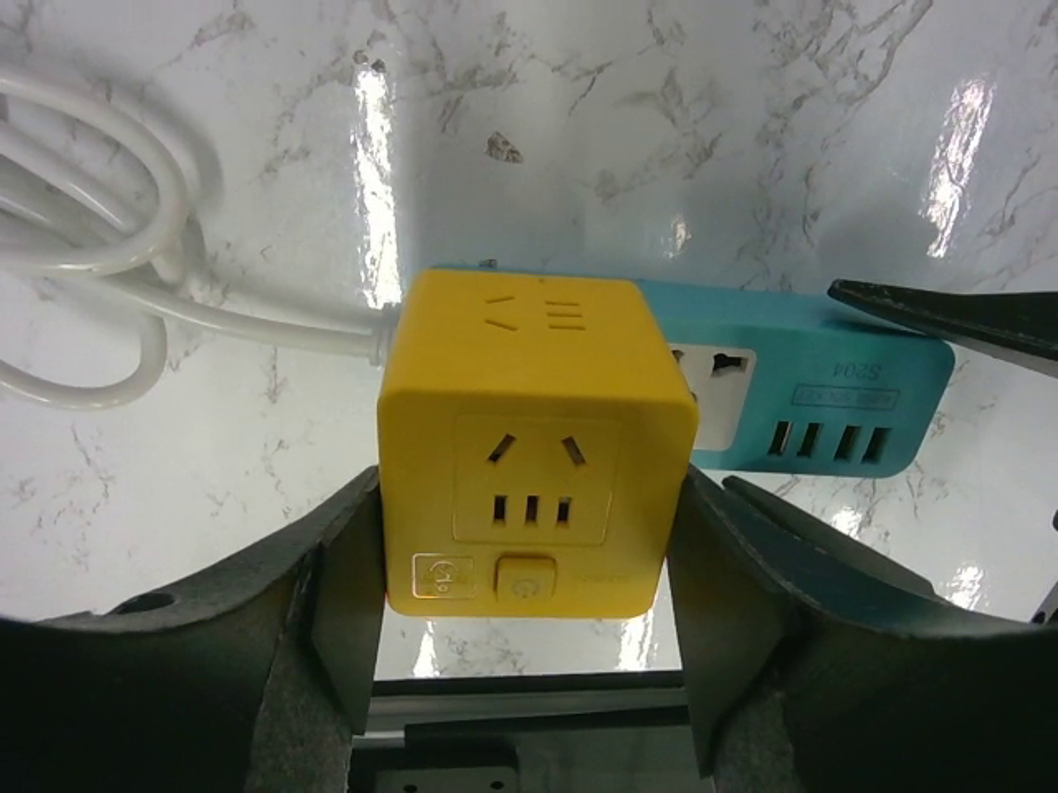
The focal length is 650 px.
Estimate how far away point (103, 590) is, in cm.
24.6
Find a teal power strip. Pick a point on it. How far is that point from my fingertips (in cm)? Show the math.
Where the fingertips would meet: at (530, 479), depth ≈ 14.9 cm
Teal power strip: at (810, 387), depth ≈ 18.8 cm
Forward = object depth - fingertip depth = 18.8 - 14.9 = 3.9 cm
Right of the fingertips ≈ 8.1 cm
Down from the fingertips ≈ -2.2 cm
Straight-line distance = √(forward² + right² + down²) = √(3.9² + 8.1² + (-2.2)²) = 9.3 cm
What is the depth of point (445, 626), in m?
0.267
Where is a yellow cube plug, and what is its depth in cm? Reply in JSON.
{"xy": [538, 413], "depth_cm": 11.5}
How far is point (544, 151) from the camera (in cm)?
18.2
